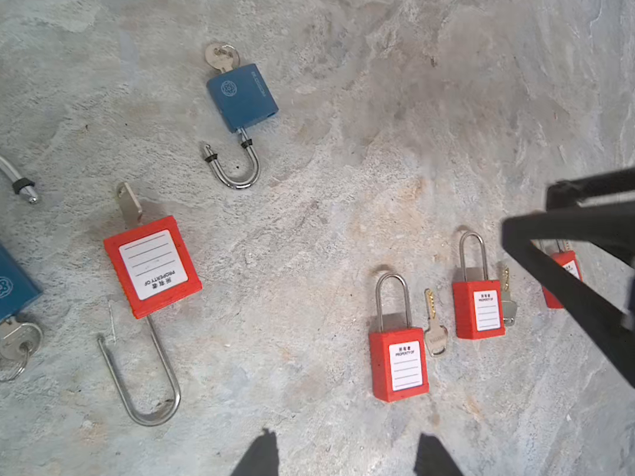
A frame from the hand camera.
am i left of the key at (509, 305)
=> Yes.
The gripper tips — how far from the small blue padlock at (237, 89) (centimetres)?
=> 23.7 centimetres.
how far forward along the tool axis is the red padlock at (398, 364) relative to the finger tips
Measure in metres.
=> 0.157 metres.
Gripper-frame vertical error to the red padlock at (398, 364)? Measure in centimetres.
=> Down 12.7 centimetres.
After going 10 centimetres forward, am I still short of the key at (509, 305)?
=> Yes.
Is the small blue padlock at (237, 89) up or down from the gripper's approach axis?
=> Up.
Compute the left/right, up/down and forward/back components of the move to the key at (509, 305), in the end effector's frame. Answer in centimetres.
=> Right 15.6 centimetres, then down 13.9 centimetres, then forward 23.7 centimetres.
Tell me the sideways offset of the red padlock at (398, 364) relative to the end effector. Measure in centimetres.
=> Right 4.2 centimetres.
